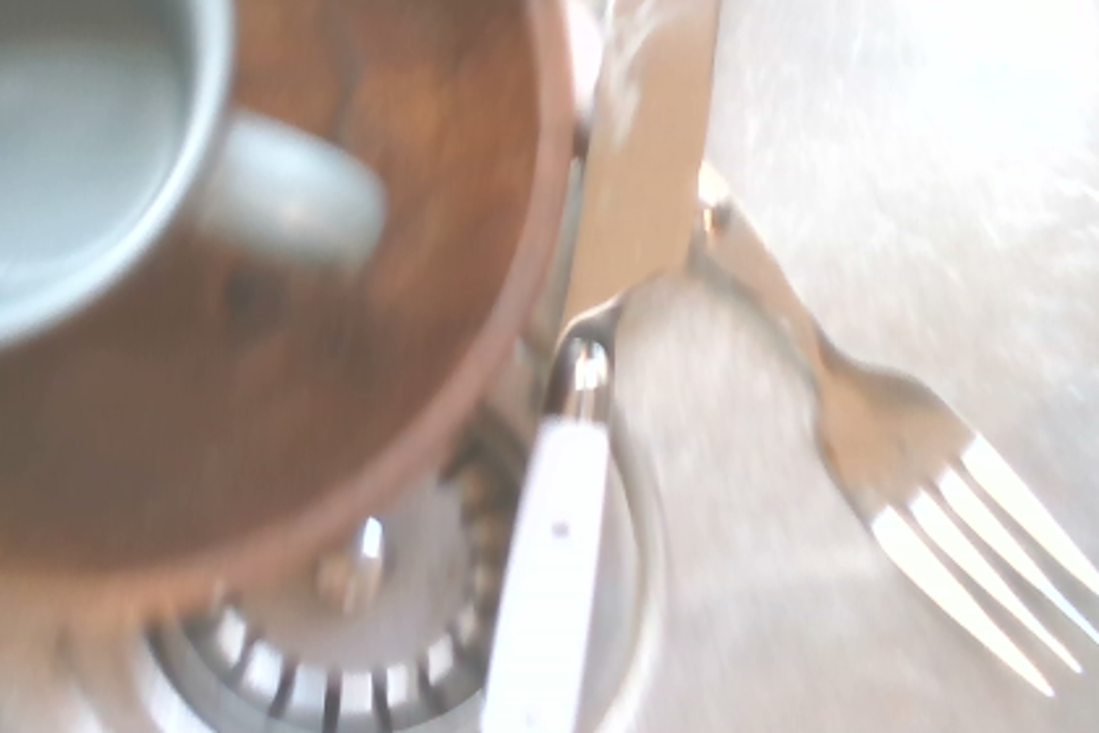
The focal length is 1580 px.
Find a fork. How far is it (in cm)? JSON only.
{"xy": [898, 448], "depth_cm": 29.5}
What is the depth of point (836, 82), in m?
0.303
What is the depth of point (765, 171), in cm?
30.2
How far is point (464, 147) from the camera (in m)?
0.283
